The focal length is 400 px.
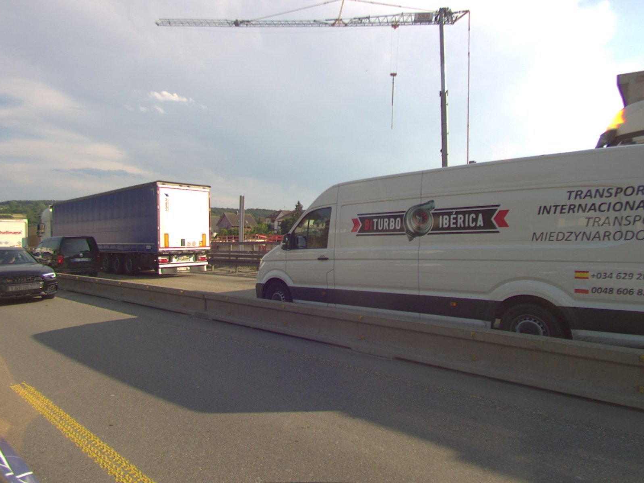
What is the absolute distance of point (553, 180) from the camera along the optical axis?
4.89 metres

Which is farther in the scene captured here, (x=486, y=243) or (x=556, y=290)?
(x=486, y=243)

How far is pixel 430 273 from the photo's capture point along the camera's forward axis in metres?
5.77

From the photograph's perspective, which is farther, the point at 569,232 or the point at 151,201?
the point at 151,201

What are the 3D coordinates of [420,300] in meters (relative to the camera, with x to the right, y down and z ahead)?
(1.40, 0.82, 5.81)

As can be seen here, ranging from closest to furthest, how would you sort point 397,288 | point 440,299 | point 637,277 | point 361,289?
point 637,277, point 440,299, point 397,288, point 361,289

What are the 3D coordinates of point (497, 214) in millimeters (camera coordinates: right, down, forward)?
(2247, -338, 5231)

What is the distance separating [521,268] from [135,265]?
55.3 ft

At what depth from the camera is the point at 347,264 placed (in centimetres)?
669

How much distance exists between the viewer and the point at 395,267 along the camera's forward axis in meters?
6.12

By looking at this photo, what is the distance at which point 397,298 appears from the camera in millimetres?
6109

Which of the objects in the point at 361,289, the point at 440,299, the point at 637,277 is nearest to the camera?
the point at 637,277

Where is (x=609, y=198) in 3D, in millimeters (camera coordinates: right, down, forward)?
(3183, -465, 4542)

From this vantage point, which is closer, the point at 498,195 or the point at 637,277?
the point at 637,277

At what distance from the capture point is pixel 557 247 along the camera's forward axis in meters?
4.76

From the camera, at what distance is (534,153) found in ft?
16.6

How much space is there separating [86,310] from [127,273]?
10.4 meters

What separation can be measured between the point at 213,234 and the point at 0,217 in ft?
87.2

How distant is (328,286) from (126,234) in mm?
14239

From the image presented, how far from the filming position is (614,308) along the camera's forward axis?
15.3 feet

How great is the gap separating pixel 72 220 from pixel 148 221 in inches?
357

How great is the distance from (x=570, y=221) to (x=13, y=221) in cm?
4389

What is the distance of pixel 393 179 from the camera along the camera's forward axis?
633 cm
